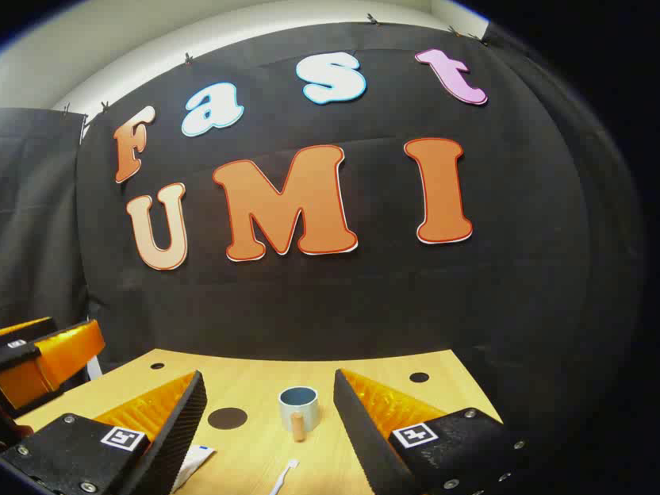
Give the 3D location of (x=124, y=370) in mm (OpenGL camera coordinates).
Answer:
(-678, -488, -558)

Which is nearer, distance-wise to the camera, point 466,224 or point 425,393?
point 425,393

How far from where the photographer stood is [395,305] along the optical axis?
25.88 inches

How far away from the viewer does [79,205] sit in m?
0.657

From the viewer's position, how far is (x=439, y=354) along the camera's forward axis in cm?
63.9

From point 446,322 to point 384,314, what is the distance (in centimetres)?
19.4

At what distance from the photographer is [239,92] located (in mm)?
629

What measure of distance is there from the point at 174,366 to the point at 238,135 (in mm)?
876

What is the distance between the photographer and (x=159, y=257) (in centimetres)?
69.5

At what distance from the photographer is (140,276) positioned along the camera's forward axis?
28.24 inches

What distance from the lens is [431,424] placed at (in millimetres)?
73

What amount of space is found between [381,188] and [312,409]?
1.907ft

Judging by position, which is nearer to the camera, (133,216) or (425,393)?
(425,393)

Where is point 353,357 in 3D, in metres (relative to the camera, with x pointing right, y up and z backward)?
(0.086, -0.361, -0.687)

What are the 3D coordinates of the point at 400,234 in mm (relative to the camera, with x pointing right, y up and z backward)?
(182, 39, -634)

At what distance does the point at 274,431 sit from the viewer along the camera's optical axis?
1.245 ft

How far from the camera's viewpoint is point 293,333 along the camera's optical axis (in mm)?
693

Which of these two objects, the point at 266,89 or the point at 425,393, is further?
the point at 266,89

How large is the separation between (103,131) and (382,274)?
4.028 feet

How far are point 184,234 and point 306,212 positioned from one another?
0.387m

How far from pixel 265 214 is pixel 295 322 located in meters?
0.353
